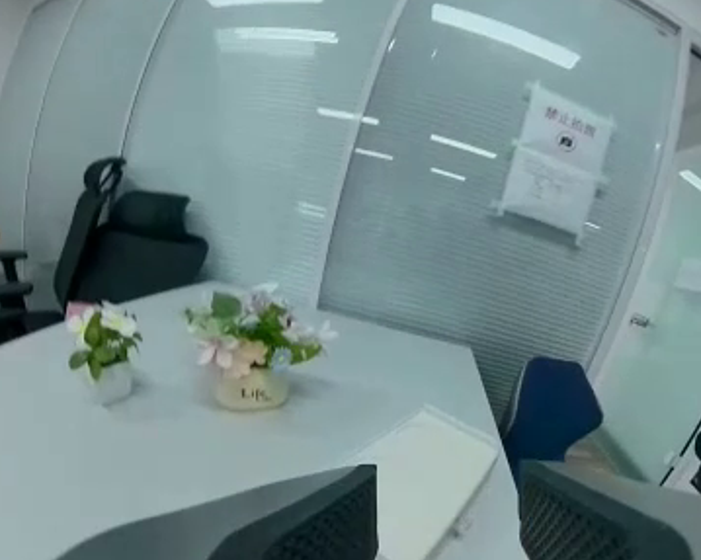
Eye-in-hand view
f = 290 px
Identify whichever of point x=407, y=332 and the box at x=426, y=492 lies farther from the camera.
Point x=407, y=332, by depth.

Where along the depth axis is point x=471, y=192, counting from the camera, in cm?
Around 92.1 centimeters.

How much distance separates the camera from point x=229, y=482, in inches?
It's roughly 12.9 inches from the lens.

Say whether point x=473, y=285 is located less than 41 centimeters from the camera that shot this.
no

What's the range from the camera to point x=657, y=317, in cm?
126.8 centimeters.

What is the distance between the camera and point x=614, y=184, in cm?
Estimated at 76.5 centimeters.

